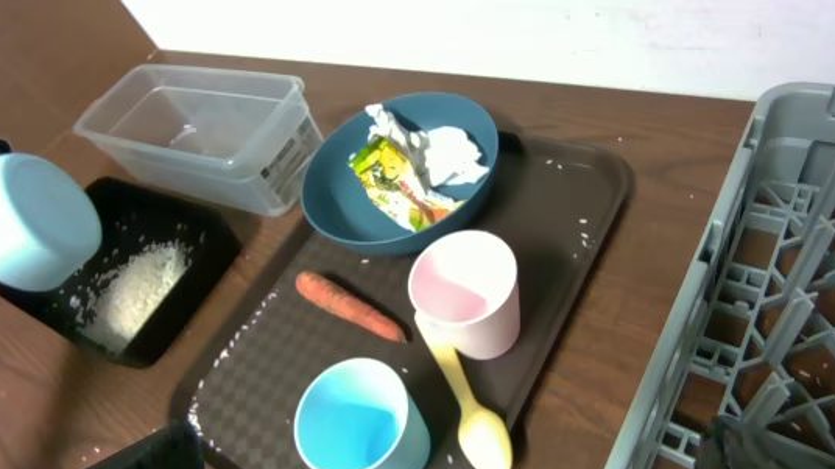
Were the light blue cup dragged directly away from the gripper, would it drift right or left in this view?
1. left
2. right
1. left

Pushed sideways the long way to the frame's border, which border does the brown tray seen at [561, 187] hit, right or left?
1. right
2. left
2. left

